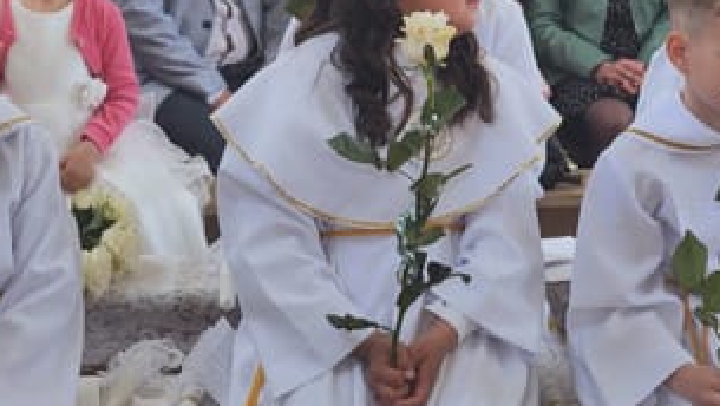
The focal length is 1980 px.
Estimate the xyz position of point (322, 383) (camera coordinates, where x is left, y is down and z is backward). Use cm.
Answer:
(6, 31, -339)

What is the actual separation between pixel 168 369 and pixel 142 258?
2.05ft

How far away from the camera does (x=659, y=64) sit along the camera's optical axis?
422 centimetres

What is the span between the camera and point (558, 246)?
167 inches

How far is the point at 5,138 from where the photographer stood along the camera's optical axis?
3508 mm

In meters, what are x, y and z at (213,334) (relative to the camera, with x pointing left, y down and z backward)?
(0.28, 0.25, -3.88)

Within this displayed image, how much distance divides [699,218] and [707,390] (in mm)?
298

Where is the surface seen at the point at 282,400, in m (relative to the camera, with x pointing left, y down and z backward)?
(0.13, 0.34, -3.40)

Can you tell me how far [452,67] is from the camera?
11.7 ft

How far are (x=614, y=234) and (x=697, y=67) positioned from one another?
0.32 metres

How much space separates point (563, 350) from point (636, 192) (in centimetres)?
57

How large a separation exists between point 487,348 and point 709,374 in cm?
40

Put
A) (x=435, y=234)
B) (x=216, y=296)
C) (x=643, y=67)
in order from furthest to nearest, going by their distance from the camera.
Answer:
(x=643, y=67) > (x=216, y=296) > (x=435, y=234)

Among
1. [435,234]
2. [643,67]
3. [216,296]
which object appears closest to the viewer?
[435,234]

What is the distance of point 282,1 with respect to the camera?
5.71 m

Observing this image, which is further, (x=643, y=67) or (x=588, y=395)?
(x=643, y=67)

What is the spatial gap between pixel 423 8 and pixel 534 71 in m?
0.90

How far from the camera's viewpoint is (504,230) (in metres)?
3.51

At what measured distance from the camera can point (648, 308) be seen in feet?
11.0

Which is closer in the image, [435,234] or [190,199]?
[435,234]

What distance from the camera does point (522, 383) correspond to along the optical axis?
344cm

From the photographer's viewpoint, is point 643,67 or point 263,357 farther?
point 643,67

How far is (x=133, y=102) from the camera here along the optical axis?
491cm
